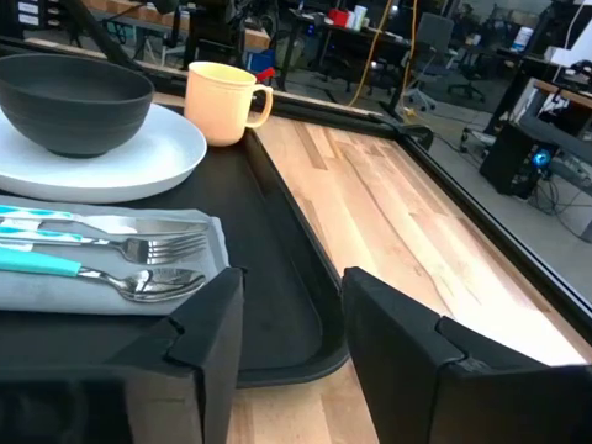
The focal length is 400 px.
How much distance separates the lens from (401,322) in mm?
73

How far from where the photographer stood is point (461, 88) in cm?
447.3

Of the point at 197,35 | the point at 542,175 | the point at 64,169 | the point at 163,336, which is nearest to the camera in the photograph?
the point at 163,336

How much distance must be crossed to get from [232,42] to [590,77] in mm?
3561

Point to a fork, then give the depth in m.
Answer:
[148, 250], 0.303 m

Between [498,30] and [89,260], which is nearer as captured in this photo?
[89,260]

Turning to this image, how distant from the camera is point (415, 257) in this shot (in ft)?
1.412

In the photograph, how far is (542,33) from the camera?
3426 mm

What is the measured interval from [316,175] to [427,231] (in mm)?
157

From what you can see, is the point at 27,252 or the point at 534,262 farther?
the point at 534,262

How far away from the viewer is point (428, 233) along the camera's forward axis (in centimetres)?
48.6

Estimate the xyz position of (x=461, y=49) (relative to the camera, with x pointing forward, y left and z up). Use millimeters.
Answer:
(4209, -1691, 1763)

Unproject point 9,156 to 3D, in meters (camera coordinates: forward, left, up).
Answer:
(0.358, 0.274, 0.063)

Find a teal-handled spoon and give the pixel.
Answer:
(19, 257)

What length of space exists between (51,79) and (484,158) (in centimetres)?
371.8

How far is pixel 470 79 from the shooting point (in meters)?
4.429

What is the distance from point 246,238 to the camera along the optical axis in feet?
1.207

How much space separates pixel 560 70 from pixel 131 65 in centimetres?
371.4

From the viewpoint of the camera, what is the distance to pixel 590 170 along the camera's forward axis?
10.676 ft
